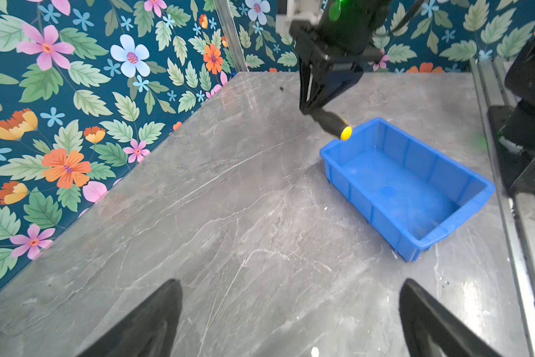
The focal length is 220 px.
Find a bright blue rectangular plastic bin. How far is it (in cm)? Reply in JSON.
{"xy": [413, 191], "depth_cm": 35.5}
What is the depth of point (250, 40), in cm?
77.6
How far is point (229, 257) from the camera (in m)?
0.34
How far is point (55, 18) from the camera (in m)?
0.41
